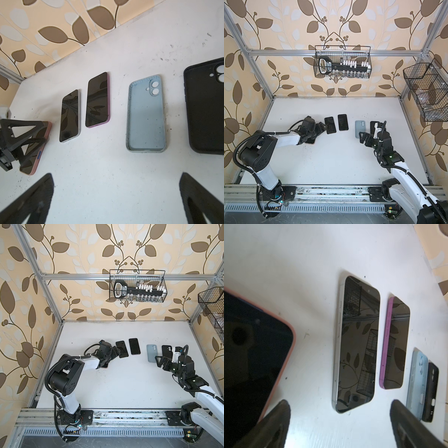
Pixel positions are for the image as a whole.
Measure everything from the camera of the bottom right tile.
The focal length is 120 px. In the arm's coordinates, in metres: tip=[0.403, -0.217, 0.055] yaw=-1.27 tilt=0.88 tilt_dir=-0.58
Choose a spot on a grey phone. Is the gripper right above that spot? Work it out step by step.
Grey phone: pixel (355, 344)
Spot straight below the gripper: (311, 393)
Error right in the picture ≈ 0.054 m
Error up in the picture ≈ 0.045 m
Picture right, in the arm's axes = (cos(yaw), sin(yaw)) = (cos(-1.27), sin(-1.27)) = (0.296, -0.955)
Picture up, in the arm's axes = (-sin(yaw), cos(yaw)) = (0.955, 0.296)
Move = error right × picture right + error up × picture up = 0.054 × (0.296, -0.955) + 0.045 × (0.955, 0.296) = (0.059, -0.038) m
New position = tip + move = (0.403, -0.217) + (0.059, -0.038) = (0.462, -0.255) m
Length of the move = √(0.059² + (-0.038)²) = 0.070 m
Lined up (within 0.02 m)? 0.070 ≥ 0.02, so no
